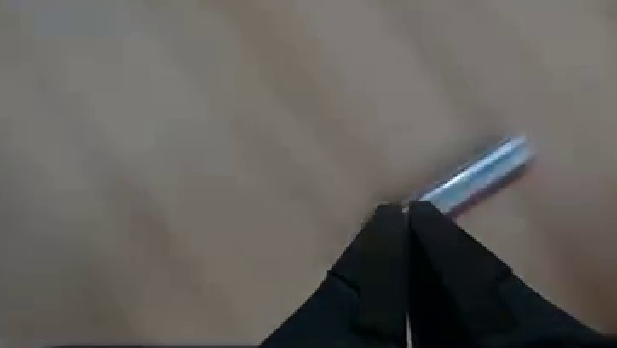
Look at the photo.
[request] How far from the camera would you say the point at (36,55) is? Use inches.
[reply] 6 inches
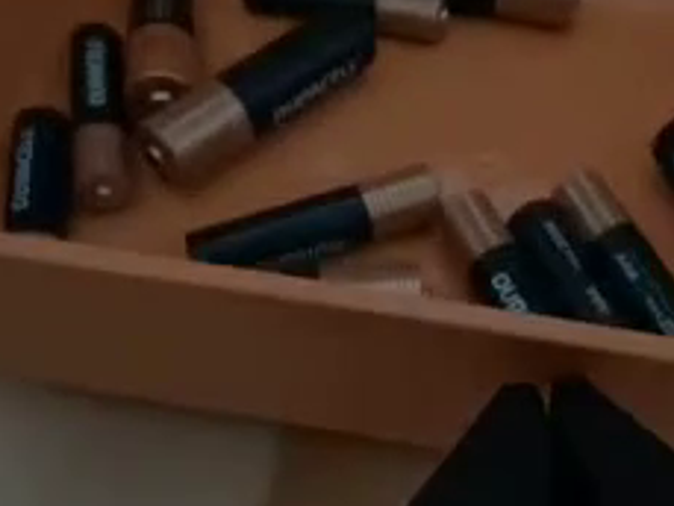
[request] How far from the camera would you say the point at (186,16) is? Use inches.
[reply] 8 inches
